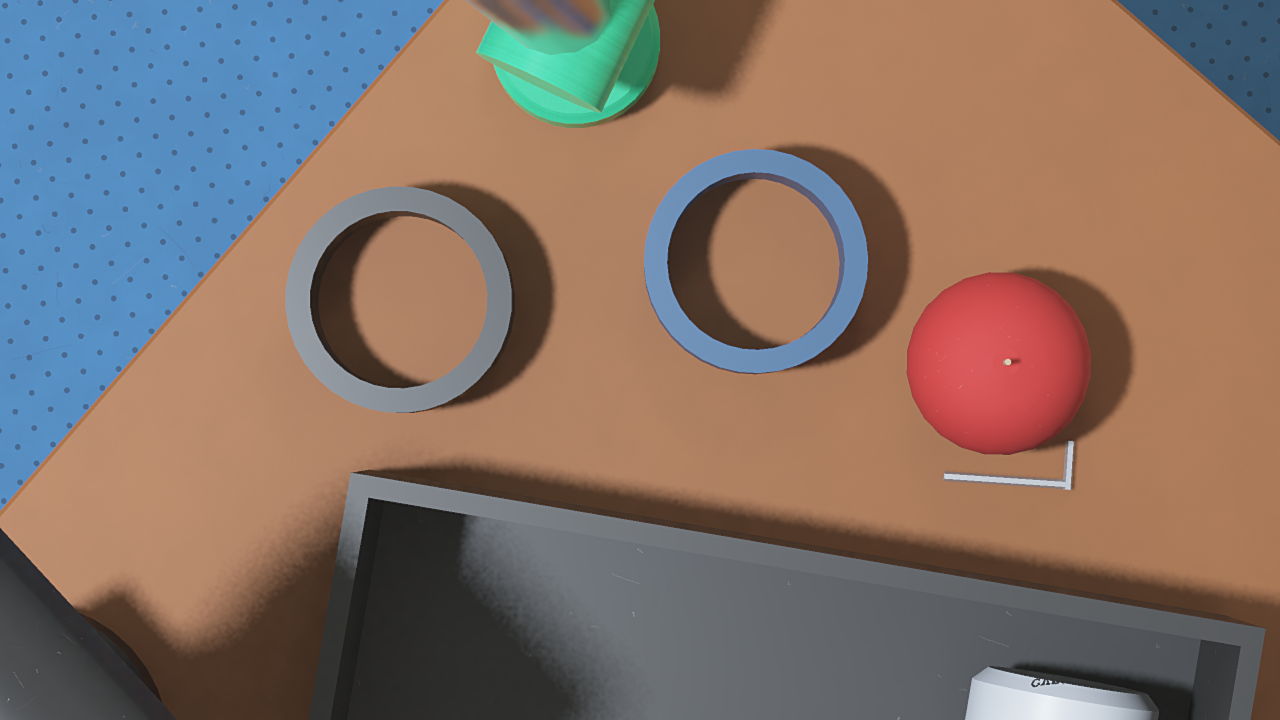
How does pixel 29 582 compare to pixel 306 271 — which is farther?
pixel 306 271

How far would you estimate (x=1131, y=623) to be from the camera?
1699 mm

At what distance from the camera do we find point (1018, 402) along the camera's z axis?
1751 mm

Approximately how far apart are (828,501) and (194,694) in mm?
290

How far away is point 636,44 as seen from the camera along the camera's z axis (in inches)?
70.39

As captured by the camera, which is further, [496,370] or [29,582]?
[496,370]

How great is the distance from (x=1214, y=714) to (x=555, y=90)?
14.99 inches

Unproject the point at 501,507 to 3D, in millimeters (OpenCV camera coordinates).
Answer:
(-57, 60, 1700)

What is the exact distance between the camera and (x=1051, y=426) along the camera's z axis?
1.765 meters

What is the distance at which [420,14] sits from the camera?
261.8 centimetres

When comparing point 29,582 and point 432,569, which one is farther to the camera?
point 432,569

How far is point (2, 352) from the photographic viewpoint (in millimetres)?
2614

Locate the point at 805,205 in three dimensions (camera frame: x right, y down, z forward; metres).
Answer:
(0.073, -0.068, 1.822)

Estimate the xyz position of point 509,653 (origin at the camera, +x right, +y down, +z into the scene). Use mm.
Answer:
(-57, 128, 1816)

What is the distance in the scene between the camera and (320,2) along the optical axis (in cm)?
261.8

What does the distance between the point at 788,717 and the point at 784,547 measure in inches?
5.54

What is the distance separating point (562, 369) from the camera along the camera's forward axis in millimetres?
1821

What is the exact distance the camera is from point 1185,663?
1.816 m

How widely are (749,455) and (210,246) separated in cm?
86.4

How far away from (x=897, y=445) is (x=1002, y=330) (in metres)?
0.095

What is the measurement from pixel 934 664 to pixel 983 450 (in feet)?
0.344
